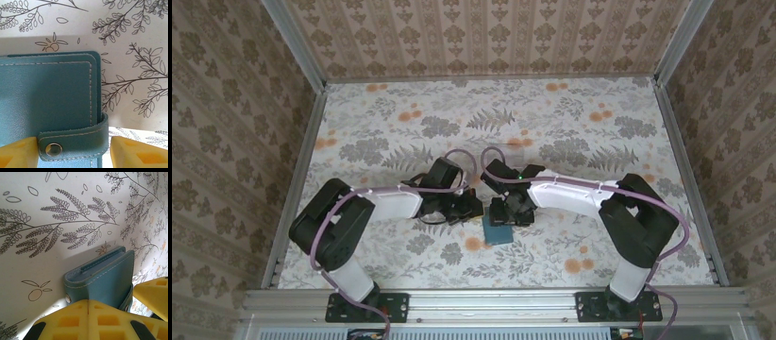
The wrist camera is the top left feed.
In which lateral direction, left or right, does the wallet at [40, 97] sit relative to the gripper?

Pretty sure it's left.

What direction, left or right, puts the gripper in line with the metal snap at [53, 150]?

Left, as far as I can tell.

